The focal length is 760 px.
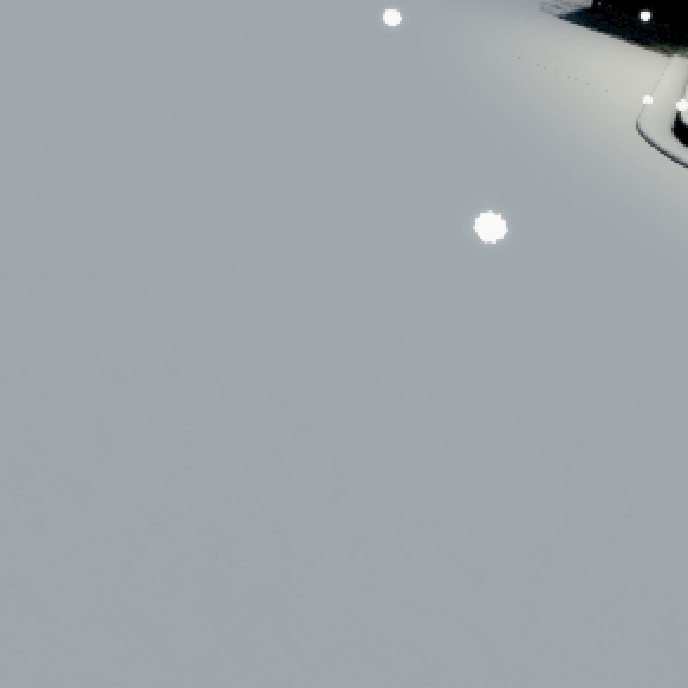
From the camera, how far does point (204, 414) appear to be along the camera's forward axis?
8.66 feet

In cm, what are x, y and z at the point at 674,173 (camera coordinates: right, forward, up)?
(309, 659, 158)

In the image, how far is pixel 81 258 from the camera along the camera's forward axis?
10.5ft

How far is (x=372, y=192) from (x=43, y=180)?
1777 millimetres

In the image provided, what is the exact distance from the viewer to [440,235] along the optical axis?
4227 mm

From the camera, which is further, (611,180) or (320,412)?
(611,180)

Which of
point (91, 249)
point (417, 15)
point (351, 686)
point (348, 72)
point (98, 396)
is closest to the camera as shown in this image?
point (351, 686)

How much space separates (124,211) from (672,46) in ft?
52.1

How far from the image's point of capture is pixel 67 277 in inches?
121

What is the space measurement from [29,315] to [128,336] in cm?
34

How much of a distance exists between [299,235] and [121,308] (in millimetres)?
1109

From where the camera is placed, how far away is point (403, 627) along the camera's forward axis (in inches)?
85.5

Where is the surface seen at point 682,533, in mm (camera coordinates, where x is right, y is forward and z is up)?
(1189, 2698, -638)

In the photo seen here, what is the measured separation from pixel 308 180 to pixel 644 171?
3567mm

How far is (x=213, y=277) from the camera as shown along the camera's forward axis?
10.9 ft

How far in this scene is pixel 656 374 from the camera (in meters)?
3.53

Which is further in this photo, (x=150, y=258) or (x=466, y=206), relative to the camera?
(x=466, y=206)

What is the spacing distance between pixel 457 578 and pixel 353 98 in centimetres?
452

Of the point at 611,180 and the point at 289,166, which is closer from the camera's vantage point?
the point at 289,166

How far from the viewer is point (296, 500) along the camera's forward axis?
243cm

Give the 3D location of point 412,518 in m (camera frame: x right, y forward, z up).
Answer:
(0.23, 2.48, -0.51)

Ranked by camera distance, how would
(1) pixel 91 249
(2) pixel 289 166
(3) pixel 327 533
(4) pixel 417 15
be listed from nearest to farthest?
(3) pixel 327 533 → (1) pixel 91 249 → (2) pixel 289 166 → (4) pixel 417 15

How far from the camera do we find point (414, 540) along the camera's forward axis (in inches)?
95.0
